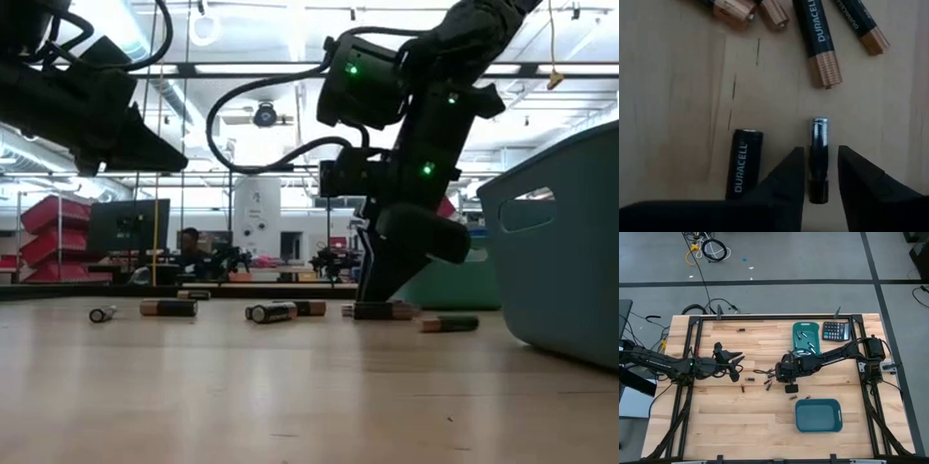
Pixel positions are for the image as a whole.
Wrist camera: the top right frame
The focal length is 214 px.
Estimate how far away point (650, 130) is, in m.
0.096
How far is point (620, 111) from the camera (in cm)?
9.4
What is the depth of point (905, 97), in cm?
12.4
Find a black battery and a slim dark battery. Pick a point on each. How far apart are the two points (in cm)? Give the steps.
Black battery: at (745, 170), depth ≈ 9.4 cm
Slim dark battery: at (819, 139), depth ≈ 10.5 cm
Offset across the image ≈ 3.6 cm
Depth offset = 10.5 − 9.4 = 1.1 cm
Total distance = √(offset across the image² + depth offset²) = √(3.6² + 1.1²) = 3.8 cm
